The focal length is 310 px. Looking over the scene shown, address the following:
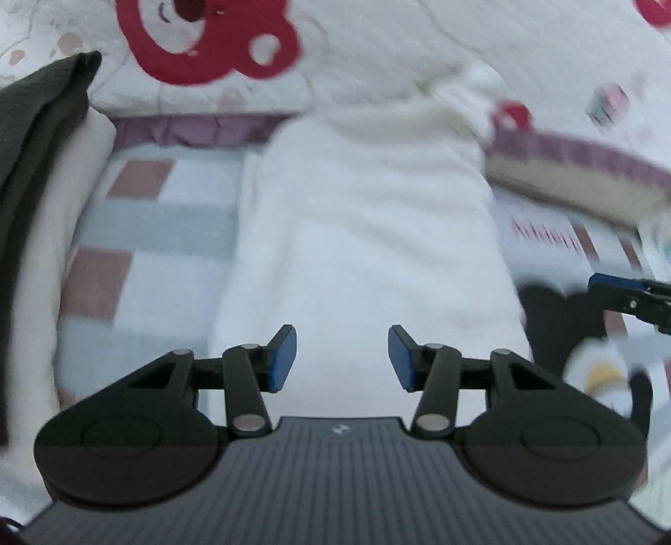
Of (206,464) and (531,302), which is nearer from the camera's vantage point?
(206,464)

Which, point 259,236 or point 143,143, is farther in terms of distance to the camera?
point 143,143

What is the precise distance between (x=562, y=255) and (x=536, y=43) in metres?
0.274

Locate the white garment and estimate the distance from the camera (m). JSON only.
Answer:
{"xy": [368, 234], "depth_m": 0.231}

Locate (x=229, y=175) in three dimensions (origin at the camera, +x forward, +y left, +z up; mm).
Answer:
(293, 110, 87)

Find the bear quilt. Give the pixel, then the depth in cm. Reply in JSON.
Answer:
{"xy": [377, 50], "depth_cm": 27.0}

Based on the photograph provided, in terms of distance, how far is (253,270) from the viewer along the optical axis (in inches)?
7.74

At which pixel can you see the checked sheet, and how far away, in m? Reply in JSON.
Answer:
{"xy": [138, 234], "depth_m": 0.232}

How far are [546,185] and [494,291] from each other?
0.972 feet

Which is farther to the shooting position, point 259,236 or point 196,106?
point 196,106

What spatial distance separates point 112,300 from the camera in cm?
19.5

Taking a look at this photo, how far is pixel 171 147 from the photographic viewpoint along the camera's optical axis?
0.988ft

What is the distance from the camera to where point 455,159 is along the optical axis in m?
0.275

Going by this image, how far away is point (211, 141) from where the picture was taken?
12.52 inches

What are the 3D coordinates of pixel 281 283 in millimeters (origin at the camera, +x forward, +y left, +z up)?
(199, 37, -13)

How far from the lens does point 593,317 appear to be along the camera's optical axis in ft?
0.978

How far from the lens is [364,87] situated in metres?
0.305

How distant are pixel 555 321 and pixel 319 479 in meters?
0.337

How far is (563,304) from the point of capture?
0.969 ft

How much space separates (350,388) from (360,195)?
0.485 feet
